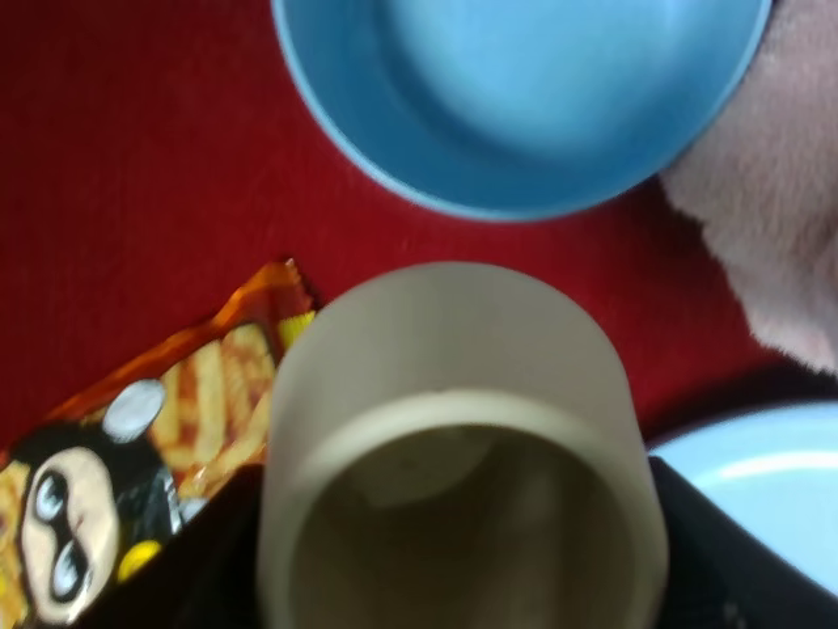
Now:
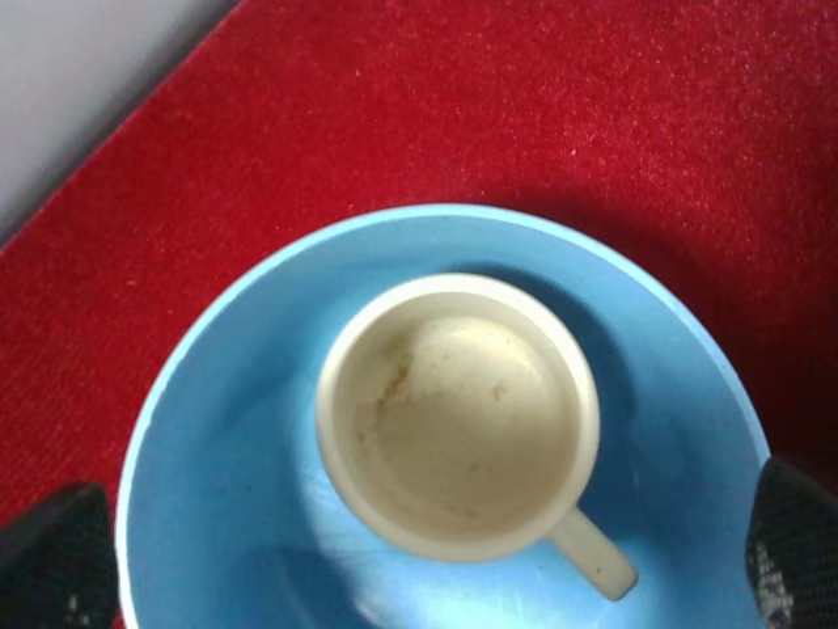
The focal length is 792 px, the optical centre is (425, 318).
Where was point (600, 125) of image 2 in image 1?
out of view
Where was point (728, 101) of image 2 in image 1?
out of view
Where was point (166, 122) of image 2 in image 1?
out of view
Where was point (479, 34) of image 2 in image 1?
out of view
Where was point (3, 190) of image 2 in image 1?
out of view
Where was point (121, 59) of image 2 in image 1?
out of view
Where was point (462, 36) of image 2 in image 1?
out of view
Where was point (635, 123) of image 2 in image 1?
out of view
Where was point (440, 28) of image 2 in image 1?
out of view
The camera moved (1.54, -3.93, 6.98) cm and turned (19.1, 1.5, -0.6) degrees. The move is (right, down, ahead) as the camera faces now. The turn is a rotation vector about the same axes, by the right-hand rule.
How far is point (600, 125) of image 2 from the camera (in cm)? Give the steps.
In image 1: out of view, so can't triangulate
Depth by eye ≈ 18.3 cm
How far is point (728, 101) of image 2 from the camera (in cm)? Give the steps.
In image 1: out of view, so can't triangulate
Depth by eye ≈ 18.0 cm
